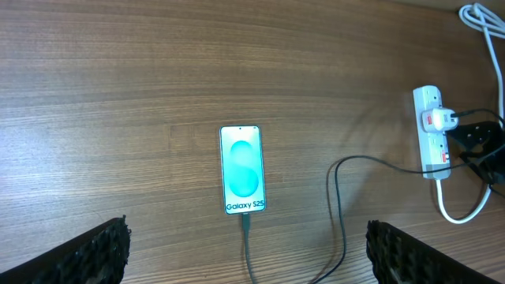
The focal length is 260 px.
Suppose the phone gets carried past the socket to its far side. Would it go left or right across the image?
Right
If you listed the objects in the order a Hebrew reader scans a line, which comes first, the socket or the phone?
The socket
